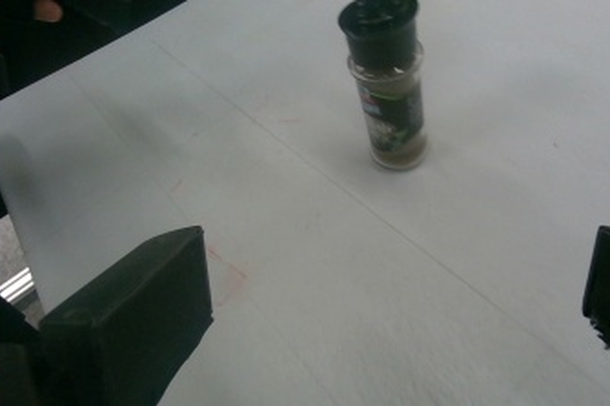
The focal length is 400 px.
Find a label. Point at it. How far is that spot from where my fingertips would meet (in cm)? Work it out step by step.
Where the fingertips would meet: at (390, 248), depth ≈ 11.2 cm
Label: at (394, 111), depth ≈ 22.8 cm
Ahead = object depth − fingertip depth = 22.8 − 11.2 = 11.6 cm
Right of the fingertips ≈ 1.1 cm
Down from the fingertips ≈ -7.0 cm
Distance = √(ahead² + right² + down²) = √(11.6² + 1.1² + (-7.0)²) = 13.6 cm
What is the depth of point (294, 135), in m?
0.313
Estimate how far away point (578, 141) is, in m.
0.257
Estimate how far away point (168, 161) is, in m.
0.324
